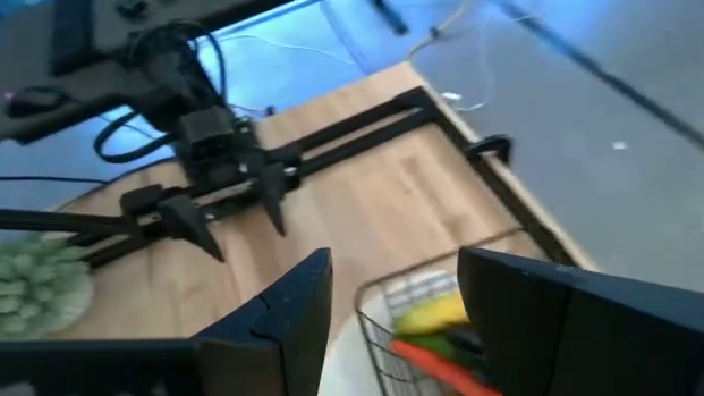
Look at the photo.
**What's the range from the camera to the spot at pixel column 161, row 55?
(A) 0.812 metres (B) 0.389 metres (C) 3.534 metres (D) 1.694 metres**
B

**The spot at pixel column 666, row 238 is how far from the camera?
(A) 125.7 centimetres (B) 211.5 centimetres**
A

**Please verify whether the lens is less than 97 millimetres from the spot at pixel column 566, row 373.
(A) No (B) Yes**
B

